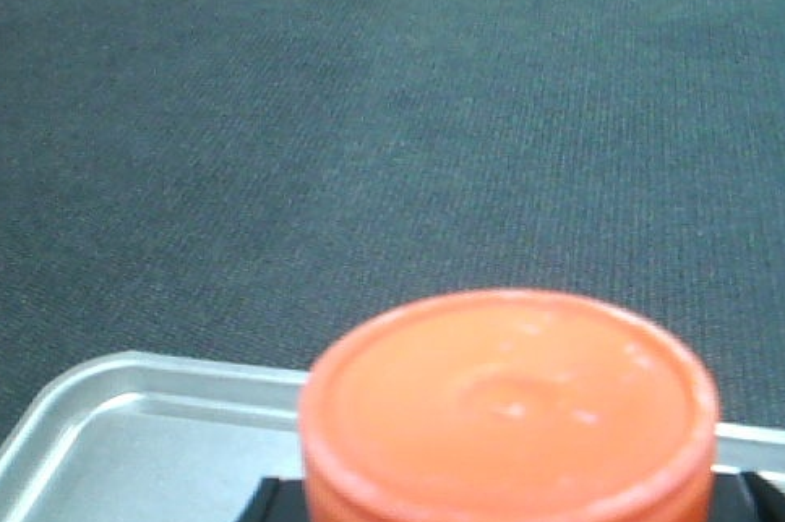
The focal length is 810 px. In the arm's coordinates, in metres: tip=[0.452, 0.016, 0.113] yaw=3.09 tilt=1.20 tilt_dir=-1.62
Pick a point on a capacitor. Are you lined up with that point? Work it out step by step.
Capacitor: pixel (508, 436)
Spot straight below the gripper: (501, 509)
Gap right in the picture ≈ 0.000 m
Gap up in the picture ≈ -0.020 m (as if seen from straight overhead; perspective puts the point's pixel above the landing spot)
Picture right, in the arm's axes = (cos(yaw), sin(yaw)) = (cos(3.09), sin(3.09)) = (-0.999, 0.052)
Picture up, in the arm's axes = (-sin(yaw), cos(yaw)) = (-0.052, -0.999)
Move = gap right · picture right + gap up · picture up = 0.000 · (-0.999, 0.052) + (-0.020) · (-0.052, -0.999) = (0.001, 0.020) m
New position = tip + move = (0.452, 0.016) + (0.001, 0.020) = (0.453, 0.036) m
Length of the move = √(0.001² + 0.020²) = 0.02002 m
Lined up (within 0.02 m)? 0.02002 ≥ 0.02, so no
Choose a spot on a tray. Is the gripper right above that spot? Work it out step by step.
Tray: pixel (128, 467)
Spot straight below the gripper: (501, 509)
Gap right in the picture ≈ -0.078 m
Gap up in the picture ≈ 0.036 m
Picture right, in the arm's axes = (cos(yaw), sin(yaw)) = (cos(3.09), sin(3.09)) = (-0.999, 0.052)
Picture up, in the arm's axes = (-sin(yaw), cos(yaw)) = (-0.052, -0.999)
Move = gap right · picture right + gap up · picture up = -0.078 · (-0.999, 0.052) + 0.036 · (-0.052, -0.999) = (0.076, -0.040) m
New position = tip + move = (0.452, 0.016) + (0.076, -0.040) = (0.528, -0.024) m
Length of the move = √(0.076² + (-0.040)²) = 0.086 m
Lined up (within 0.02 m)? 0.086 ≥ 0.02, so no
